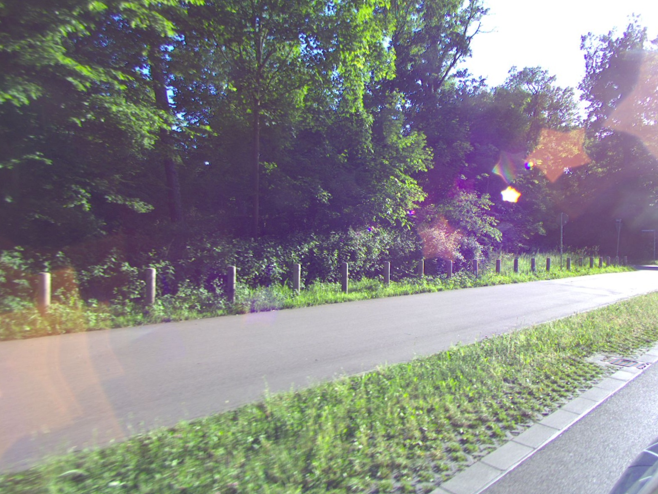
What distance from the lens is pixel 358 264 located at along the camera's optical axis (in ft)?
40.0

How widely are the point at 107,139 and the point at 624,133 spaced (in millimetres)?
44167

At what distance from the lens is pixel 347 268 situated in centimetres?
1198

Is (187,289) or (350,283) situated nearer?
(187,289)

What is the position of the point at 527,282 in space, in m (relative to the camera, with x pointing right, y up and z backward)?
(7.11, -1.23, -15.10)

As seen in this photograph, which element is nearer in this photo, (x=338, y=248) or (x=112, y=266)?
(x=112, y=266)

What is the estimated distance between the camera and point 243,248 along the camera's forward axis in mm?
11149

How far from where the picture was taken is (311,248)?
1174cm

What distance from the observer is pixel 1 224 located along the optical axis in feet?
25.9

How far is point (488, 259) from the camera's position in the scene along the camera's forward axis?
1703 cm

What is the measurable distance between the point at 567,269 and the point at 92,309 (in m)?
20.6

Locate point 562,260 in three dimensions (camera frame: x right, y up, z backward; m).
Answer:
(12.13, -0.70, -21.93)

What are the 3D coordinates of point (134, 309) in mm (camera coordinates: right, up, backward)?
(-3454, -1074, -7392)

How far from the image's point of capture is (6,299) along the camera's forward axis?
21.5ft

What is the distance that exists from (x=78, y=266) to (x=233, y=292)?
115 inches

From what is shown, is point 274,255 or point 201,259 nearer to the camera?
point 201,259

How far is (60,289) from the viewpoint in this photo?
25.4 ft

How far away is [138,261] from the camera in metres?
8.77

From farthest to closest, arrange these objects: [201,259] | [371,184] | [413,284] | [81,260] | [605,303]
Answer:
[371,184]
[413,284]
[605,303]
[201,259]
[81,260]

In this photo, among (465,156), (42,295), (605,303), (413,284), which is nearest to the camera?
(42,295)

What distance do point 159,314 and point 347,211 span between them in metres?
7.71

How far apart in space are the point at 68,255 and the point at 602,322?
398 inches

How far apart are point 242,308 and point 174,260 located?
2131mm
